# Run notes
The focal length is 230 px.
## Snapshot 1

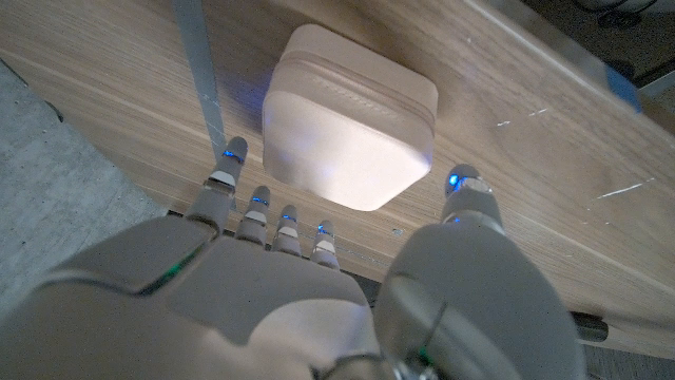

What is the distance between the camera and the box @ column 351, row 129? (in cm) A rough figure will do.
12
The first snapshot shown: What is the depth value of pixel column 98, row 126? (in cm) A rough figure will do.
30
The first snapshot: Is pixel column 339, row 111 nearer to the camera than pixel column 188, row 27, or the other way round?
pixel column 339, row 111
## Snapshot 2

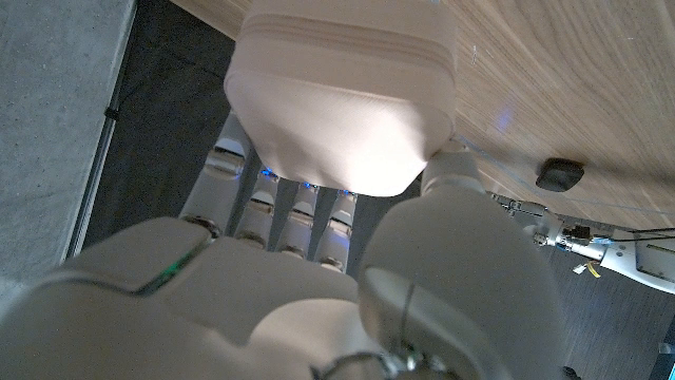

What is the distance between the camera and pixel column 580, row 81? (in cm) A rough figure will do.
31
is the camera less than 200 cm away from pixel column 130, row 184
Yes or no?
Yes.
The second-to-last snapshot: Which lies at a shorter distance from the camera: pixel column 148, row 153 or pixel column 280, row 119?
pixel column 280, row 119
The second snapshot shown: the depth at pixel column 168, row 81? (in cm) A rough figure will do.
67
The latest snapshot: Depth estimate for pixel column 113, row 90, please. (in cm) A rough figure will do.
65
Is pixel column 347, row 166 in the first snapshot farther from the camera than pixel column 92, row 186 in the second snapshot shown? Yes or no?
No.
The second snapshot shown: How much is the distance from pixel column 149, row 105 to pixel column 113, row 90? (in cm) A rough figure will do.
9
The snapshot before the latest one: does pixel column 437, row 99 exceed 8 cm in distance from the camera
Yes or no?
Yes.
